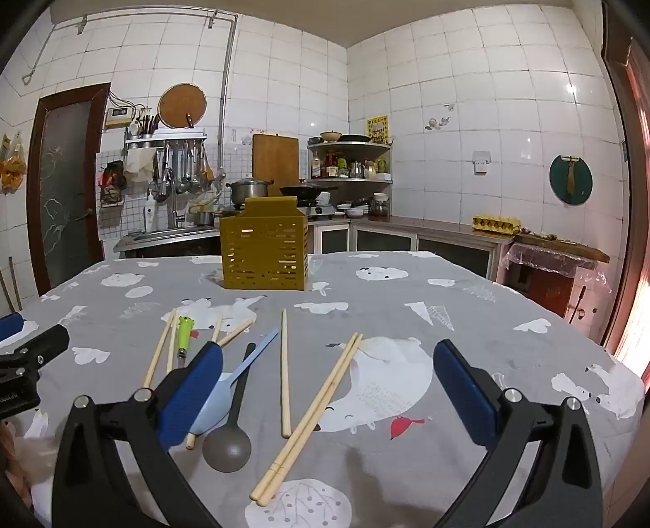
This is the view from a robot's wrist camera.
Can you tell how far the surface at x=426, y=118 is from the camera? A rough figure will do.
About 173 cm.

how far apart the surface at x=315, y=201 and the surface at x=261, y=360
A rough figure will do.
About 167 cm.

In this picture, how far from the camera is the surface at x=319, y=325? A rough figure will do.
About 32 cm.

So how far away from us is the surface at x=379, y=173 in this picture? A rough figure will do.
About 212 cm.

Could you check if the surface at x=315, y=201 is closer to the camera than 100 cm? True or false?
False.

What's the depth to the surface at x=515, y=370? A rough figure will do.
About 20 cm.

